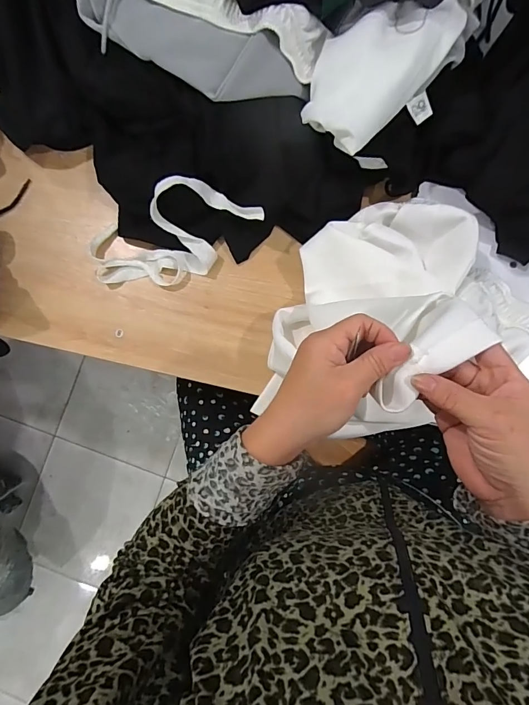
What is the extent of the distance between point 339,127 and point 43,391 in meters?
1.20

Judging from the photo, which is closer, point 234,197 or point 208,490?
point 208,490

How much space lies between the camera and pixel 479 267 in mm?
469

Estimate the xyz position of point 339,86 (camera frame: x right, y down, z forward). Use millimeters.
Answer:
(76, -268, 383)

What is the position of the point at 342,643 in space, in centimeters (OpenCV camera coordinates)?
(4.3, 16.3, 21.3)

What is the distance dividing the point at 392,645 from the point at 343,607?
0.03 meters

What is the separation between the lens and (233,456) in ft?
0.95

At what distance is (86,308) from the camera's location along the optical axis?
1.707 ft

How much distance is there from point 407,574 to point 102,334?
44.6 cm

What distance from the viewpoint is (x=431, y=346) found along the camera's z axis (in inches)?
11.04

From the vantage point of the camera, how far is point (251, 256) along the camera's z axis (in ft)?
1.67

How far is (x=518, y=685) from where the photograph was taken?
7.59 inches

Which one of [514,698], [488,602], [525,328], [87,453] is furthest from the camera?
[87,453]

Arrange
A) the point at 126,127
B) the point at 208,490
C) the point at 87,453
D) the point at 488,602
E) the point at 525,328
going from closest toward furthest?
the point at 488,602 → the point at 208,490 → the point at 525,328 → the point at 126,127 → the point at 87,453

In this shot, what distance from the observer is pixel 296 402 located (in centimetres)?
27.4

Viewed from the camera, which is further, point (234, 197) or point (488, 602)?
point (234, 197)

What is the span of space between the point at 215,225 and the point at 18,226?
29.0cm

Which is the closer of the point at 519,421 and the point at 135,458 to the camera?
the point at 519,421

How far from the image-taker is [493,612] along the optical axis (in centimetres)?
23.0

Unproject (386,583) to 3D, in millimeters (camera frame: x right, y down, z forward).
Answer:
(78, 147, 243)

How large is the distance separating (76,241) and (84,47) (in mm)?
229

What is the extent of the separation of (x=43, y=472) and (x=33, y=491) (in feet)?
0.24

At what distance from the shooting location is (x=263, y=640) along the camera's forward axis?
0.689 feet
